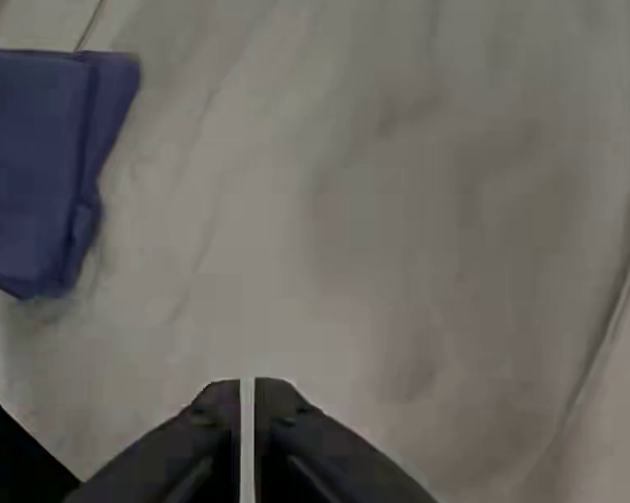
Q: how far away is the spot at x=300, y=105 from the camera in this shot
A: approx. 0.258 meters
Q: What's the camera's distance to the spot at x=221, y=319?
A: approx. 0.249 meters
Q: Tell me how far it is between the spot at x=163, y=369 and the spot at x=300, y=105.
A: approx. 0.173 meters
Q: what is distance of the spot at x=24, y=375 to the camera
A: approx. 0.312 meters
Q: If you measured from the camera, would the spot at x=64, y=346 or the spot at x=163, y=369 be closer?
A: the spot at x=163, y=369
